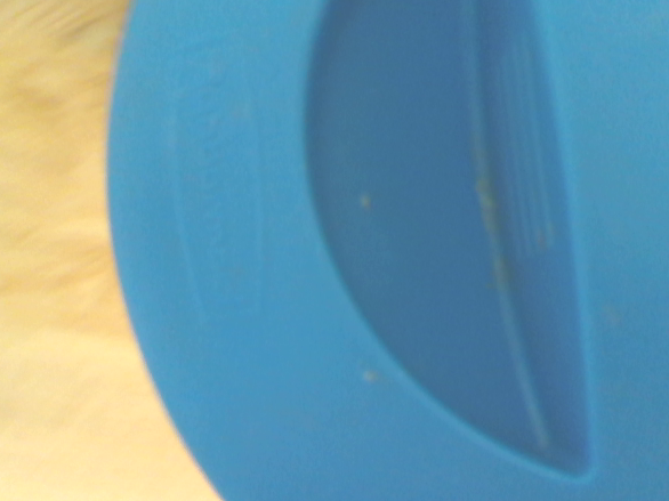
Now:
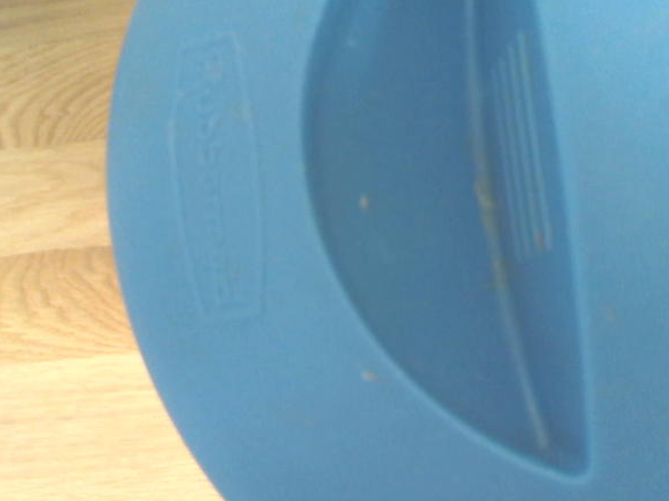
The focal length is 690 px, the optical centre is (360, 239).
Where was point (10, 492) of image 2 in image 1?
[94, 419]
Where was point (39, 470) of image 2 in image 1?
[122, 408]
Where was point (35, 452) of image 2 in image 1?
[123, 393]
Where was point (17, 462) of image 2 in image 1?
[106, 397]
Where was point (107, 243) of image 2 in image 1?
hidden
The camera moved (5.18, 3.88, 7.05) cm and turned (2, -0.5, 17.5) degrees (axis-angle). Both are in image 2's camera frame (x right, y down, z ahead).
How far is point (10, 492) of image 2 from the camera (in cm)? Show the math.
Same point in image 1: (94, 419)
Lens distortion: small
With the camera's turn undone = (94, 419) rotated by (-2, 0.5, -17.5) degrees = (168, 516)
Parallax in x = 168 - 10 = 158 px
Pixels from centre = 168 - 360 = -192 px
Depth = (focal length * move right - pixels from centre * move ahead) / parallax = (690 * 5.18 - (-192) * 7.05) / 158 = (3574.2 - (-1353.6)) / 158 = 4927.8 / 158 = 31.2 cm
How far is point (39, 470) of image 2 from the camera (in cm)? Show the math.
Same point in image 1: (122, 408)
Lens distortion: small
With the camera's turn undone = (122, 408) rotated by (-2, 0.5, -17.5) degrees = (192, 497)
Parallax in x = 192 - 39 = 153 px
Pixels from centre = 192 - 360 = -168 px
Depth = (focal length * move right - pixels from centre * move ahead) / parallax = (690 * 5.18 - (-168) * 7.05) / 153 = (3574.2 - (-1184.4)) / 153 = 4758.6 / 153 = 31.1 cm
